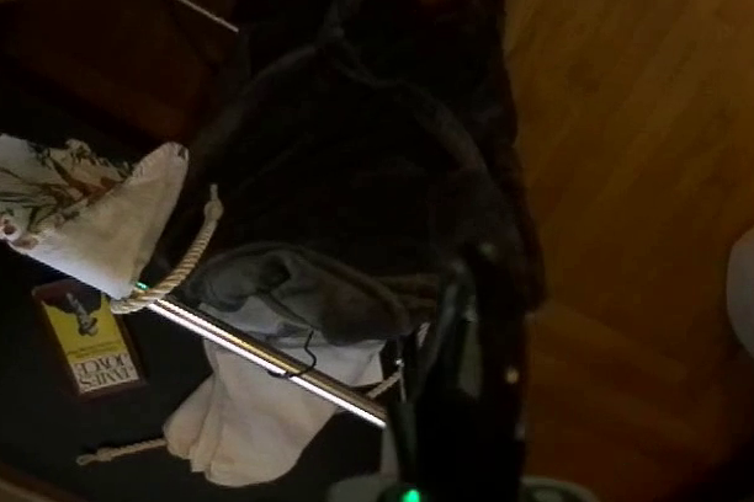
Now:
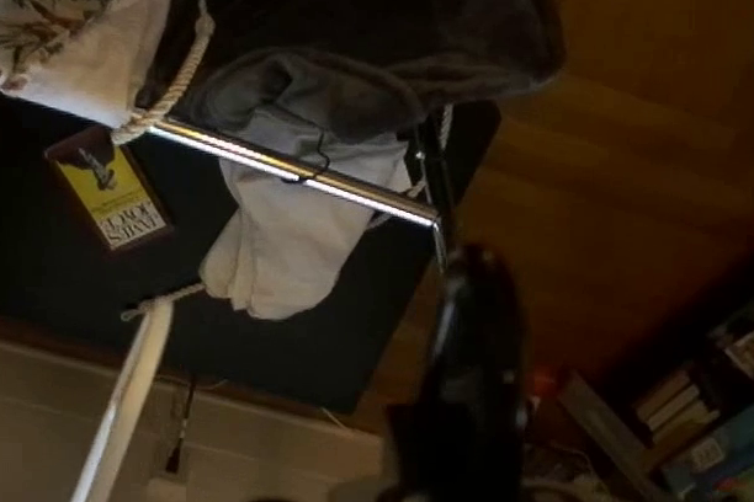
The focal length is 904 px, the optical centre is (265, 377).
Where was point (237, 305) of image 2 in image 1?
[195, 467]
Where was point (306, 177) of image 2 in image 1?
[291, 374]
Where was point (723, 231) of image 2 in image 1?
[667, 459]
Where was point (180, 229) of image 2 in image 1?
[151, 384]
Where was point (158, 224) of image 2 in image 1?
[131, 376]
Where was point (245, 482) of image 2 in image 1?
out of view
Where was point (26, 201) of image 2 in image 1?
[5, 334]
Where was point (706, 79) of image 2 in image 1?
[664, 317]
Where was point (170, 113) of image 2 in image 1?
[171, 293]
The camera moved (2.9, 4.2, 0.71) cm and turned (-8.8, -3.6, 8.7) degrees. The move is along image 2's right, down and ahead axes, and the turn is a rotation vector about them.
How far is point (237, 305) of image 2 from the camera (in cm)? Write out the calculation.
Same point in image 1: (195, 467)
Lens distortion: small
Without the rotation = (195, 467) rotated by (8.8, 3.6, -8.7) degrees = (256, 333)
Parallax in y = 333 − 305 = 28 px
Pixels from centre = 333 − 377 = -44 px
Depth = (focal length × move down − pixels from centre × move ahead) ÷ parallax = (904 × 4.2 − (-44) × 0.71) ÷ 28 = (3796.8 − (-31.24)) ÷ 28 = 3828.04 ÷ 28 = 136.7 cm
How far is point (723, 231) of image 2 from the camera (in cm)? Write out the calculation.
Same point in image 1: (667, 459)
Lens distortion: small
Without the rotation = (667, 459) rotated by (8.8, 3.6, -8.7) degrees = (736, 252)
Parallax in y = 252 − 231 = 21 px
Pixels from centre = 252 − 377 = -125 px
Depth = (focal length × move down − pixels from centre × move ahead) ÷ parallax = (904 × 4.2 − (-125) × 0.71) ÷ 21 = (3796.8 − (-88.75)) ÷ 21 = 3885.55 ÷ 21 = 185.0 cm
